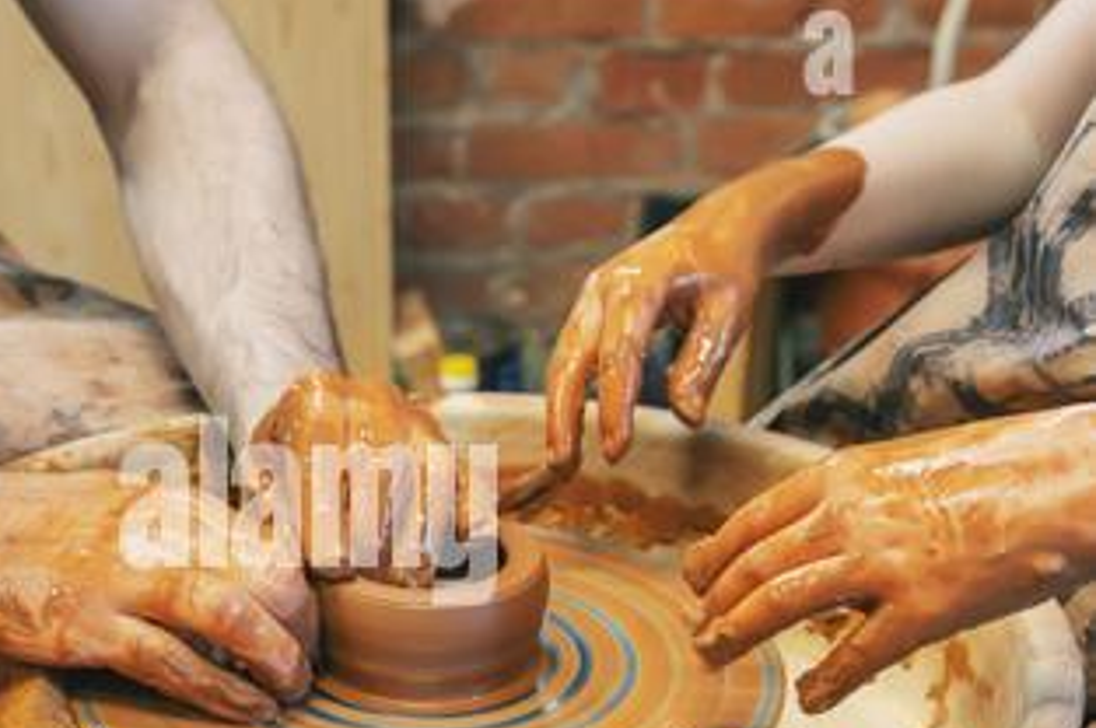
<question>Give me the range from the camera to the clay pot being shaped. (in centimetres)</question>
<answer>112 cm.</answer>
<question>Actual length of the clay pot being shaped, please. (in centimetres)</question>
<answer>10 cm.</answer>
